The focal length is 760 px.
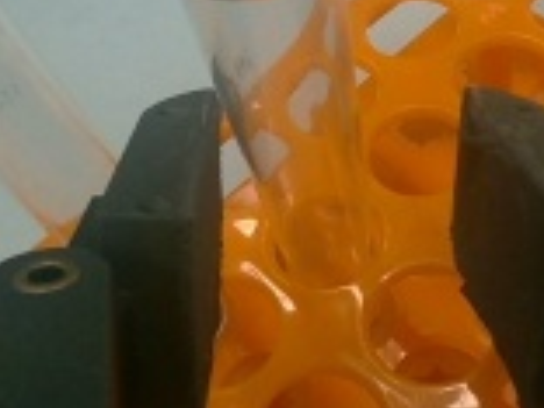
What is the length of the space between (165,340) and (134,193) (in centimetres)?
1.5

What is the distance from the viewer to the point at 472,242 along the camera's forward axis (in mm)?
90

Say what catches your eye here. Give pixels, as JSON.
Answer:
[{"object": "clear glass tube", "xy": [273, 40]}]

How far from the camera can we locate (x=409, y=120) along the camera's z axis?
0.134 meters

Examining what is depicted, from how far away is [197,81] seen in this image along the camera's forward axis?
22.0 cm

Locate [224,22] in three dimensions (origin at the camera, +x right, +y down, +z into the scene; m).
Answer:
(-0.004, -0.016, 0.067)

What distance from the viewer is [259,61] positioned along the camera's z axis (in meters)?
0.071

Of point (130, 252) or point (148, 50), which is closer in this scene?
point (130, 252)

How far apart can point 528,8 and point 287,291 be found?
0.239ft

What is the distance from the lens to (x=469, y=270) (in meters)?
0.091

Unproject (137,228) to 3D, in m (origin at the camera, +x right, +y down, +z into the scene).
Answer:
(-0.013, 0.002, 0.074)

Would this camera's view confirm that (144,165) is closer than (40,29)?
Yes

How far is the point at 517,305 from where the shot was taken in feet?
0.261

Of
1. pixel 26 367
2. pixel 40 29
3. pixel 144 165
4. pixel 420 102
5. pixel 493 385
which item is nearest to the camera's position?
pixel 26 367

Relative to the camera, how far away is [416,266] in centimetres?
11.7

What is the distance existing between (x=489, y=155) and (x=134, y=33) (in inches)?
6.94

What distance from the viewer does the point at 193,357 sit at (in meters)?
0.078

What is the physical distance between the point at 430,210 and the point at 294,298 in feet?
0.084
